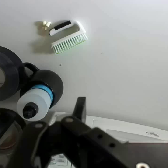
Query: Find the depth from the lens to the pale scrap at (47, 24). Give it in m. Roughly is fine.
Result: The pale scrap at (47, 24) sits about 0.47 m away.
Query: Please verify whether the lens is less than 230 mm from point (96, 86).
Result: no
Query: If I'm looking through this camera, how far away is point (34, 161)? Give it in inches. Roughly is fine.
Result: Roughly 3 in from the viewpoint.
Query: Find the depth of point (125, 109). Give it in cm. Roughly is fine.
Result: That's 56 cm.
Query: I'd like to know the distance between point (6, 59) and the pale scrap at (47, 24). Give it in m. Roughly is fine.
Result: About 0.14 m.
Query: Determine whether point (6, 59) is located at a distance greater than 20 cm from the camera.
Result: yes
